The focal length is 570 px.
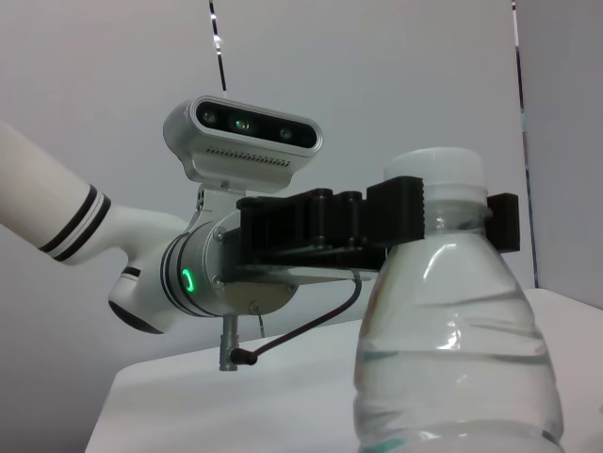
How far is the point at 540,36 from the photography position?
0.738 meters

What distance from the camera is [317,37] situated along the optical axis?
0.747 m

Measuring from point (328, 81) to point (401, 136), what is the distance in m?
0.125

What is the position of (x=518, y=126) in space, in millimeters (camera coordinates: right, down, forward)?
(295, -141, 807)

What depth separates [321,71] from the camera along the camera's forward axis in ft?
2.474

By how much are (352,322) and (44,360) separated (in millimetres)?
409

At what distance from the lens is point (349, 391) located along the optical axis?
0.584 m

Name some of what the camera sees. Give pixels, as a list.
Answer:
- bottle (452, 330)

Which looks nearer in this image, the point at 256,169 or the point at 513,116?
the point at 256,169

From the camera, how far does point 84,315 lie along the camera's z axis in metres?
0.745

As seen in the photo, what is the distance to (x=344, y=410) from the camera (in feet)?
1.788

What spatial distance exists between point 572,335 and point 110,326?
56.5cm

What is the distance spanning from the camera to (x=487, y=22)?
2.552 ft

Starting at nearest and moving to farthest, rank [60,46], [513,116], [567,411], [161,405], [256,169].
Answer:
[256,169], [567,411], [161,405], [60,46], [513,116]

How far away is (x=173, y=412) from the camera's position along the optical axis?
0.592m

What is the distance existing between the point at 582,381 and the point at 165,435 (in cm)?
39.4

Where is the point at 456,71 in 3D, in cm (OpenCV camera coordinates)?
(20.2, -21.3, 78.2)

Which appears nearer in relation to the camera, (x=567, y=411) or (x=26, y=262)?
(x=567, y=411)
